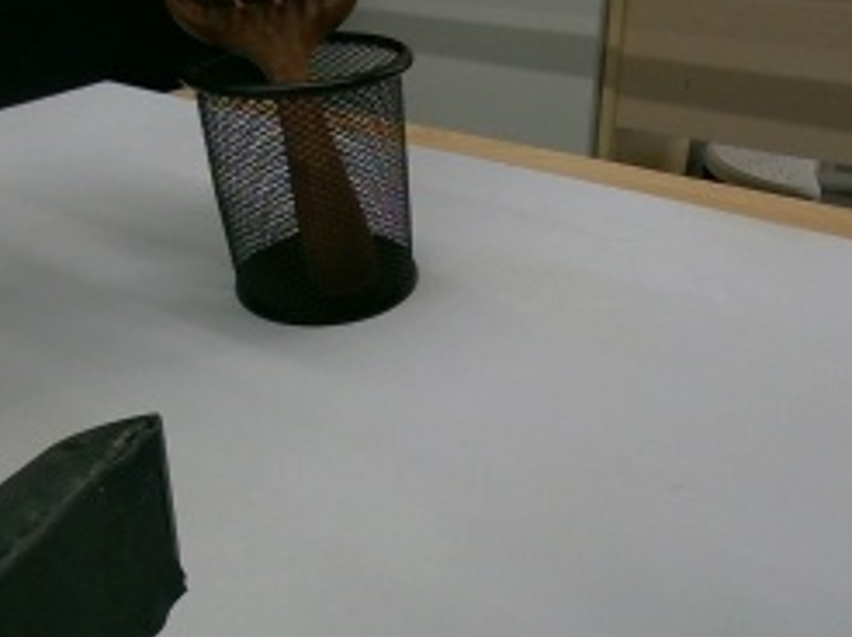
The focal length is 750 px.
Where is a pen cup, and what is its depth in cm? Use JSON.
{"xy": [306, 140], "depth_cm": 27.6}
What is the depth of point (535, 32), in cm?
144.4
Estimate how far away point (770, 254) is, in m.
0.370
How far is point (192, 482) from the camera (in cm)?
23.9
